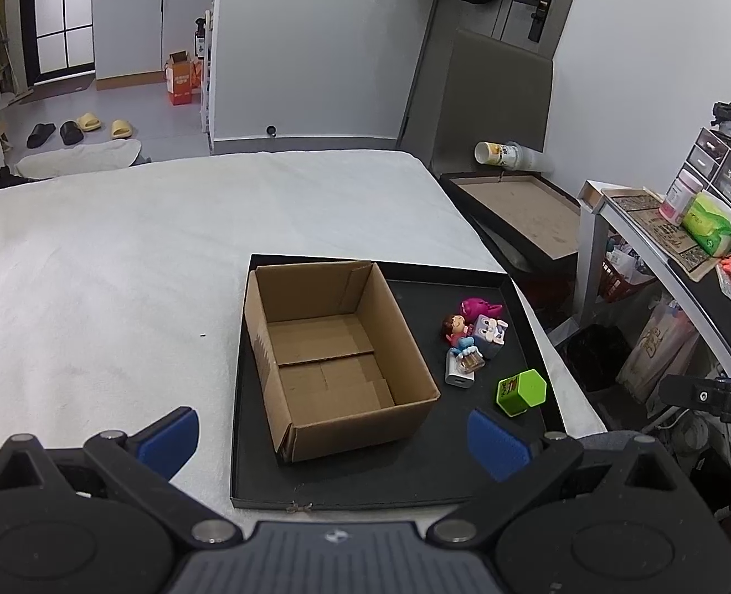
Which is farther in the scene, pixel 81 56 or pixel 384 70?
pixel 81 56

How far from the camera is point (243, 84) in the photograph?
147.3 centimetres

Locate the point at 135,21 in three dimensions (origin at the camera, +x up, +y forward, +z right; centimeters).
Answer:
(171.2, 181.4, -135.6)

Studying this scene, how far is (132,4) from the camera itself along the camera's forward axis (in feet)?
5.64

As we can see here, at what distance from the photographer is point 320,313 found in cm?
51.4

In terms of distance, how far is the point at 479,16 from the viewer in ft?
3.96

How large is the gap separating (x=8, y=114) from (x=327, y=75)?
213.6cm

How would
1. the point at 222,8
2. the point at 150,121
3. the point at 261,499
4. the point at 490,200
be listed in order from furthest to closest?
1. the point at 150,121
2. the point at 222,8
3. the point at 490,200
4. the point at 261,499

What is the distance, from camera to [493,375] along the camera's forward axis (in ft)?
1.71

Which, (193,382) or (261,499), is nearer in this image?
(261,499)

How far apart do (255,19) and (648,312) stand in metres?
1.63

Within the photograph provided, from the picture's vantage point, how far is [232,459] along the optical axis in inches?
14.16

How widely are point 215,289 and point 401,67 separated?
1515mm

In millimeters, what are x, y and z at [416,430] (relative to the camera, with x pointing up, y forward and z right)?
(-136, 408, 53)

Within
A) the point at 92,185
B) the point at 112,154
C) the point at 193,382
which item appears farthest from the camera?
the point at 112,154

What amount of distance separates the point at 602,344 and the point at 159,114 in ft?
7.20

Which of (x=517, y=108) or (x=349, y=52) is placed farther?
(x=349, y=52)

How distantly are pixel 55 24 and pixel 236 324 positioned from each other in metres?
3.14

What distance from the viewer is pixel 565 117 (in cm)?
99.4

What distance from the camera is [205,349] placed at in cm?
45.7

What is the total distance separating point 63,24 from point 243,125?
203.0 centimetres

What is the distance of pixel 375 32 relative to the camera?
4.790 ft

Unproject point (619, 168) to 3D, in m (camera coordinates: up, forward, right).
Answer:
(0.329, 0.871, 0.650)
